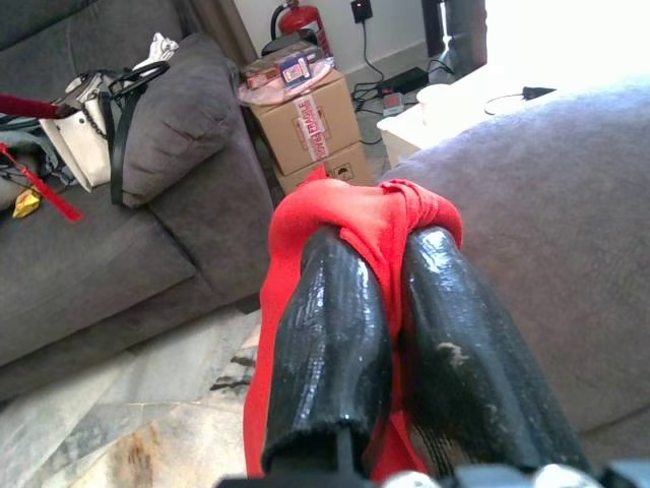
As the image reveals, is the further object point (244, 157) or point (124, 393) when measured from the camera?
point (124, 393)

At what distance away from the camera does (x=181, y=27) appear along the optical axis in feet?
3.436

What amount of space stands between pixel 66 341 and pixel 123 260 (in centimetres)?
29.2

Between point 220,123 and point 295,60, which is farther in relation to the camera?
point 295,60

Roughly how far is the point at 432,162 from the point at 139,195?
0.567 meters

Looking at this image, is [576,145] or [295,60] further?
[295,60]

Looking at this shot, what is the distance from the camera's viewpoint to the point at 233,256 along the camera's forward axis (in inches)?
35.18

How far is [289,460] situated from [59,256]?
906 millimetres

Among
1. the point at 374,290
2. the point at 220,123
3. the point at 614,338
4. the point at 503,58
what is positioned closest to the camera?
the point at 374,290

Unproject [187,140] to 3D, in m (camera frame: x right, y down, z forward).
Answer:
(-0.229, -0.166, 0.688)

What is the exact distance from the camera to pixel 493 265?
11.35 inches

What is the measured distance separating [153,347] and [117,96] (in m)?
0.621

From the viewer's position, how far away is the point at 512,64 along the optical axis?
0.843 meters

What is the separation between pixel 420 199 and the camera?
0.246 ft

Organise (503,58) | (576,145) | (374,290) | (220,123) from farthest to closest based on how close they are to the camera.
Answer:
(503,58) → (220,123) → (576,145) → (374,290)

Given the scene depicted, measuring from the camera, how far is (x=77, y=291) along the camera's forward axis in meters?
0.828

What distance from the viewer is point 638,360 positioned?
0.273 meters

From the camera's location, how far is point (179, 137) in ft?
2.244

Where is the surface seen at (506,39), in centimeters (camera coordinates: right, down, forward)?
(39.4, -43.5, 88.6)

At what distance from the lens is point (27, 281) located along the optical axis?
31.99 inches

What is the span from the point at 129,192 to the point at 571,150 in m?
0.681

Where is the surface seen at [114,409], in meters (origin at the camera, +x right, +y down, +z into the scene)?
(-0.499, 0.402, 0.978)

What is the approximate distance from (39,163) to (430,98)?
857 mm
